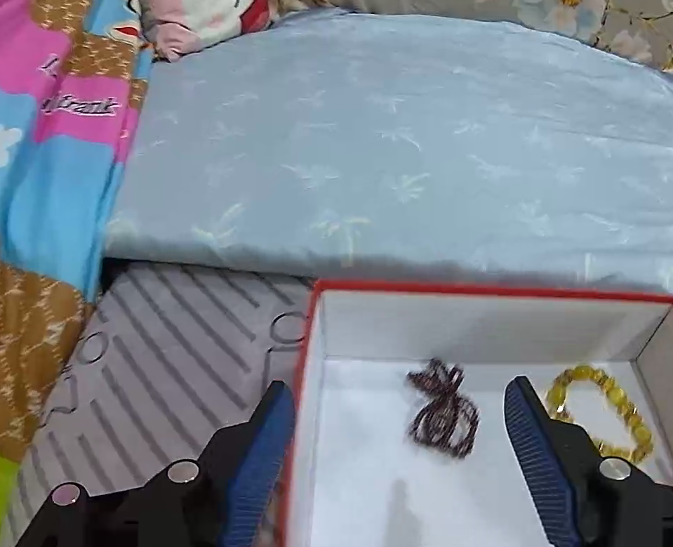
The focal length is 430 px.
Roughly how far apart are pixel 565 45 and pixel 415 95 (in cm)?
57.6

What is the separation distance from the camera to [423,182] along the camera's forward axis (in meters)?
0.35

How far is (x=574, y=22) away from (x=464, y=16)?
268mm

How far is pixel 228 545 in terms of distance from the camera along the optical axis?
65 millimetres

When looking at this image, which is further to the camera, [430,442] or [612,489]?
[430,442]

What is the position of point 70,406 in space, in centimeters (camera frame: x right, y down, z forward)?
(-17.0, 8.1, 22.6)

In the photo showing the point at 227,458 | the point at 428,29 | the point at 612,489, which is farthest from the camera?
the point at 428,29

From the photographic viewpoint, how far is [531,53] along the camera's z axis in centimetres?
73.6

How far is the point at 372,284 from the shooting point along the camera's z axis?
224 mm

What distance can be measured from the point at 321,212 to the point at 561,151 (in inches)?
11.46

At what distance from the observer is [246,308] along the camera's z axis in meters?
0.29

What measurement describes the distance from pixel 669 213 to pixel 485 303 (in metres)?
0.29

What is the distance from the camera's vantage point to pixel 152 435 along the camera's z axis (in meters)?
0.22

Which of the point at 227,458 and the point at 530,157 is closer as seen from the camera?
the point at 227,458

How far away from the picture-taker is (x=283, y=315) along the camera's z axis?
285 mm

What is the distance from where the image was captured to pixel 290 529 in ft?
0.45

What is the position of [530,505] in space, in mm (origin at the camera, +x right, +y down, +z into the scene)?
(97, 122, 185)
